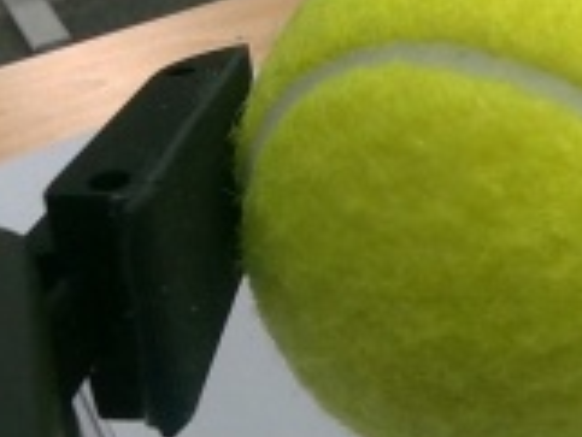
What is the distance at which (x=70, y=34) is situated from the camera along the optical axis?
1.624m

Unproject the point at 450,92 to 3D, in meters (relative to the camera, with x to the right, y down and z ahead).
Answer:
(0.015, -0.012, 0.072)

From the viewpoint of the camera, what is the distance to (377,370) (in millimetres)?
84

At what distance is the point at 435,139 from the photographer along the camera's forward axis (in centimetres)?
7.3

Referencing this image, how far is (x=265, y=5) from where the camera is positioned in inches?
19.35

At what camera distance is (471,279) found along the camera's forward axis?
74 mm

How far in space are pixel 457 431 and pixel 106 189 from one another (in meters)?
0.044

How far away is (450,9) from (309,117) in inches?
0.73

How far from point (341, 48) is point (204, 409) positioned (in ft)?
0.712

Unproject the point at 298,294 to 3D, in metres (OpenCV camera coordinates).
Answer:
(0.001, 0.008, 0.089)

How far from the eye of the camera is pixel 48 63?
1.509 ft

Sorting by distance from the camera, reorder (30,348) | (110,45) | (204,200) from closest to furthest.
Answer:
(30,348) → (204,200) → (110,45)

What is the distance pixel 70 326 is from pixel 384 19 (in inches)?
1.70

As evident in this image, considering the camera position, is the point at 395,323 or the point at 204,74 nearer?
the point at 395,323

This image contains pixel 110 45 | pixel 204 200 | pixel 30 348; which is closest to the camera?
pixel 30 348

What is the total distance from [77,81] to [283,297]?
1.254 feet

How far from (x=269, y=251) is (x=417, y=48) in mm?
29

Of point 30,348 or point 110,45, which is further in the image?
point 110,45

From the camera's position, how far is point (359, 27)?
3.18 inches

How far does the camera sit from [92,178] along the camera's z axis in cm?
8.3

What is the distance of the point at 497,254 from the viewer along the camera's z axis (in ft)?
0.237

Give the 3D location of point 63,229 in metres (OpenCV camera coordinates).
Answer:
(-0.021, 0.001, 0.083)

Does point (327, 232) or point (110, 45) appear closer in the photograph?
point (327, 232)
